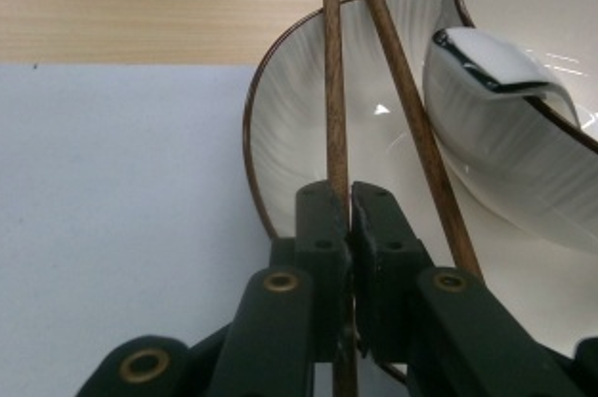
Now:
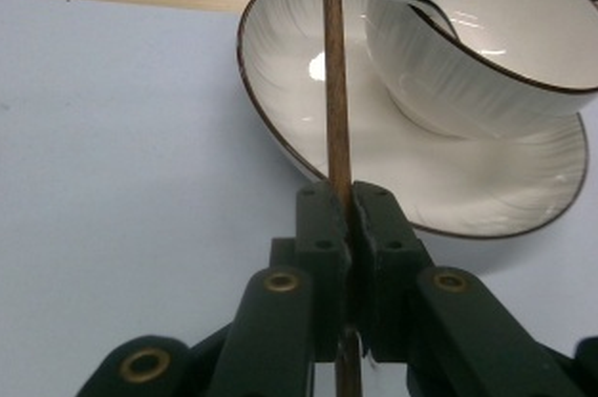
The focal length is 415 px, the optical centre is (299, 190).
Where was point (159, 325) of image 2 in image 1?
out of view
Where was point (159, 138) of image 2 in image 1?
[142, 262]
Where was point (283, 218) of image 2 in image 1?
hidden
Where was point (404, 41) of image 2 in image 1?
[492, 128]
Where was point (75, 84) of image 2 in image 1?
[33, 189]
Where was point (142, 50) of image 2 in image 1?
[125, 128]
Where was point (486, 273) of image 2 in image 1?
out of view
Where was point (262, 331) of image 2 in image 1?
on the gripper
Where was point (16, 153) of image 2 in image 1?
out of view
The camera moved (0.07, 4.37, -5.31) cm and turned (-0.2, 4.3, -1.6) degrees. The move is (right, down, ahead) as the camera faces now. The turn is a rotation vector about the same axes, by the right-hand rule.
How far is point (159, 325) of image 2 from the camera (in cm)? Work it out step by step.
In image 1: out of view, so can't triangulate
Estimated depth ~ 14.0 cm
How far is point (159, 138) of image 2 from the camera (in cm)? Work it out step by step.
In image 1: (142, 262)
Lens distortion: small
Corrected for the turn = (142, 262) rotated by (0.2, -4.3, 1.6) degrees = (103, 258)
Shift in y = 258 - 138 = 120 px
Pixels from centre = 258 - 190 = 68 px
Depth = (focal length * move down - pixels from centre * move ahead) / shift = (415 * 4.37 - 68 * (-5.31)) / 120 = (1813.55 - (-361.08)) / 120 = 2174.63 / 120 = 18.1 cm
